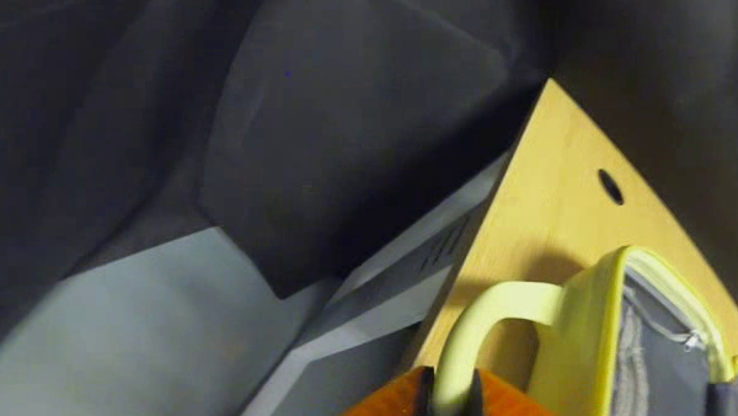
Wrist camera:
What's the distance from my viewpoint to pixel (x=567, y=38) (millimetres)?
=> 446 mm
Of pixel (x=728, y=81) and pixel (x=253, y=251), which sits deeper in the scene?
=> pixel (x=253, y=251)
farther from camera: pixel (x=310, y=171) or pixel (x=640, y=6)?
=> pixel (x=310, y=171)
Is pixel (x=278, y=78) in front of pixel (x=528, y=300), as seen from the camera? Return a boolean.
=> false
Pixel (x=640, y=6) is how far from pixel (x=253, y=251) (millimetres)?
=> 981 mm
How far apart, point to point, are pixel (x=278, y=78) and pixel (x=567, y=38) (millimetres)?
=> 456 mm
